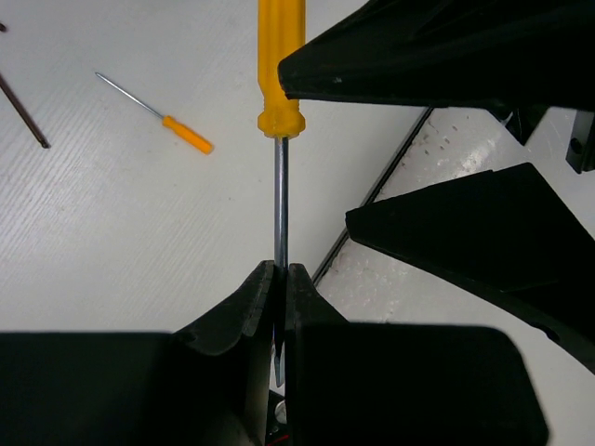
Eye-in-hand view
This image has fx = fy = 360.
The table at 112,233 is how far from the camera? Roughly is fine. Looks like 34 centimetres.
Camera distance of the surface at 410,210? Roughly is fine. I'd estimate 15 centimetres.
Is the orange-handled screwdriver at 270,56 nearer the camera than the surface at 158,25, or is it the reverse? The orange-handled screwdriver at 270,56, it seems.
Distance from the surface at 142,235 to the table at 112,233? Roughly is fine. Estimated: 3 centimetres.
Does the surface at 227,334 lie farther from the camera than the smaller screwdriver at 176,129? No
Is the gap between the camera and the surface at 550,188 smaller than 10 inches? Yes
